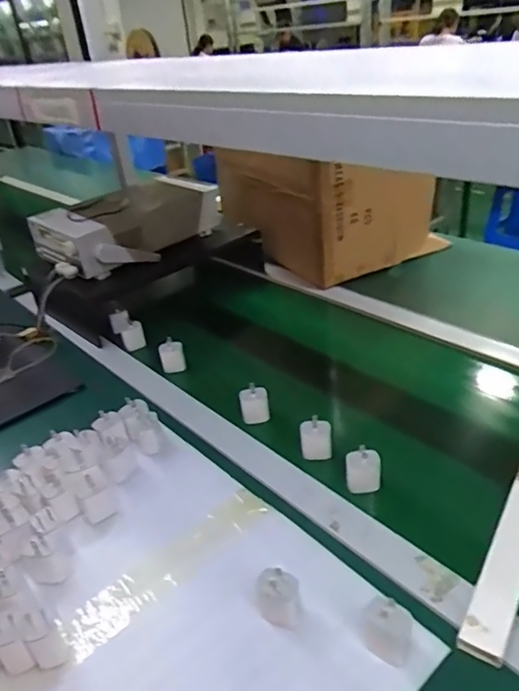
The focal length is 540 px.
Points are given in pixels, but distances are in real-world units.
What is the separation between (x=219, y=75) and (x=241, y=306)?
0.482m

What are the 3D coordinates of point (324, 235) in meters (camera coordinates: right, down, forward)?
(0.136, -0.229, 1.131)

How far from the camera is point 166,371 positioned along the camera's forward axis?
982mm

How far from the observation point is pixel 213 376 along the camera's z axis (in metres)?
0.972

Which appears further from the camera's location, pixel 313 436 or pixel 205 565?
pixel 313 436

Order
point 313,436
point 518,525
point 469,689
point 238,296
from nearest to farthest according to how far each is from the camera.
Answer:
point 469,689
point 518,525
point 313,436
point 238,296

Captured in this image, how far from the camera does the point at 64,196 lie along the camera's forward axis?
226.2 cm

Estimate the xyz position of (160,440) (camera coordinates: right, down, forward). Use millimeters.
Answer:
(-139, 134, 763)

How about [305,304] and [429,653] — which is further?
[305,304]

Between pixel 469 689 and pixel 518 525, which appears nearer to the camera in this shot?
pixel 469 689

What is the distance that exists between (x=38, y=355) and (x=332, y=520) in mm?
641

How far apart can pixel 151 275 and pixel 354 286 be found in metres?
0.462

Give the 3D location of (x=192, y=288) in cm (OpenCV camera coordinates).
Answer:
(-15.0, -12.6, 121.3)

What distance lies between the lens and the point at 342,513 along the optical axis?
66.2cm

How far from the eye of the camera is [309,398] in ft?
3.318

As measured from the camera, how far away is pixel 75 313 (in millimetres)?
1114

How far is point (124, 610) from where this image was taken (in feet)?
1.881

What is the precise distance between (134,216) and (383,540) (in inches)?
30.81

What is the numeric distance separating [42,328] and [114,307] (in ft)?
0.473

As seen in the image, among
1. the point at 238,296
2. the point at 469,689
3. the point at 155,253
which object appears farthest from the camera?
the point at 238,296

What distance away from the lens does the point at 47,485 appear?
27.02 inches

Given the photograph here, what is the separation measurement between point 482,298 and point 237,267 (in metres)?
0.576

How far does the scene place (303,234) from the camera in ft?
4.023
